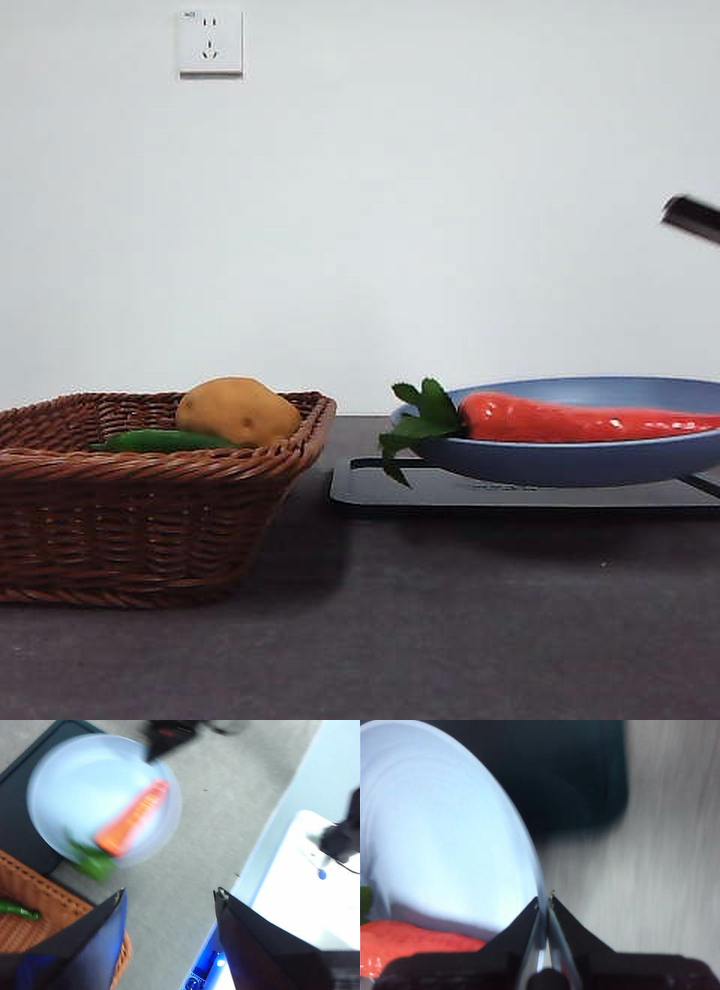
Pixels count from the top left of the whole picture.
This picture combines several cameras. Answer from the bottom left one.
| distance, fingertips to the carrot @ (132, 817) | 29 centimeters |
